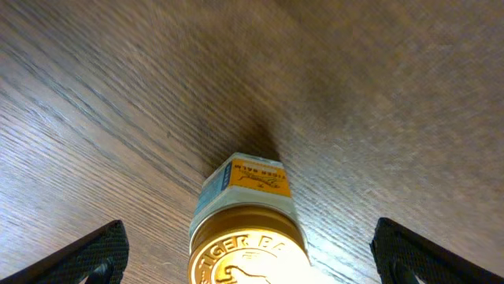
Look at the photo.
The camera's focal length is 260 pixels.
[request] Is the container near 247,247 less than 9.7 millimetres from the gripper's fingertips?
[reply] no
